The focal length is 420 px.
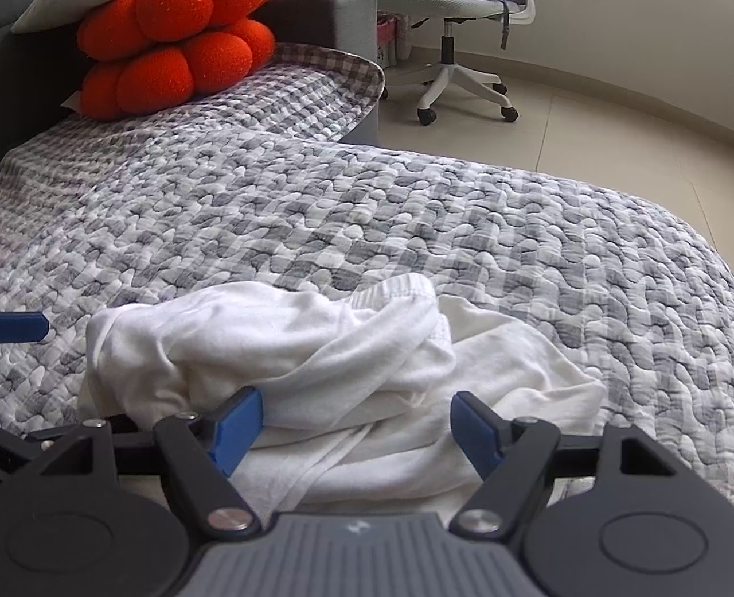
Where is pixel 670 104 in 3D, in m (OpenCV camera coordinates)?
(1.465, -0.917, 1.500)

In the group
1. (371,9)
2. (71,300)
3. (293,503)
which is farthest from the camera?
(371,9)

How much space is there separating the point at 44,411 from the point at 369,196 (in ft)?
0.888

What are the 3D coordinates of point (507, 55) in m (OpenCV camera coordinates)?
(0.694, -1.178, 1.763)

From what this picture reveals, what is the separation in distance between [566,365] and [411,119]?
54.35 inches

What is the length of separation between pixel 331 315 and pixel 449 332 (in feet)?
0.185

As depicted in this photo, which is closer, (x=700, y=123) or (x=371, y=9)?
(x=371, y=9)

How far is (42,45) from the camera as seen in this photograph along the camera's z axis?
1.773 feet

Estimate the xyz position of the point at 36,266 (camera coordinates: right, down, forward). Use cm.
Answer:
(-27.3, -2.6, 27.5)

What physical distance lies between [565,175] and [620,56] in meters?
1.037

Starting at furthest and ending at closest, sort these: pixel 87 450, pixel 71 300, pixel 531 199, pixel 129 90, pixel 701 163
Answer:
pixel 701 163 > pixel 129 90 > pixel 531 199 > pixel 71 300 > pixel 87 450

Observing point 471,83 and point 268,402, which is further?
point 471,83

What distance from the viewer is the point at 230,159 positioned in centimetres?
37.1

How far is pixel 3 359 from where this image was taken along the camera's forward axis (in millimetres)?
206

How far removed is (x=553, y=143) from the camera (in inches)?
50.56

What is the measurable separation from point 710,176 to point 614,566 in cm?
179.1

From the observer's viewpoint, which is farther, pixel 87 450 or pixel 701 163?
pixel 701 163

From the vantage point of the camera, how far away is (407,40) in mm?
1841

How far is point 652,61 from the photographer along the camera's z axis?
1.420 m

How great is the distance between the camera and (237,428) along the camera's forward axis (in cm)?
10.8

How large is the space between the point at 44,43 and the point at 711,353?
1061 mm

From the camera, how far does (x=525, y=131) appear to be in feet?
4.383

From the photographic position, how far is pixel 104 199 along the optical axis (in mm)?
345
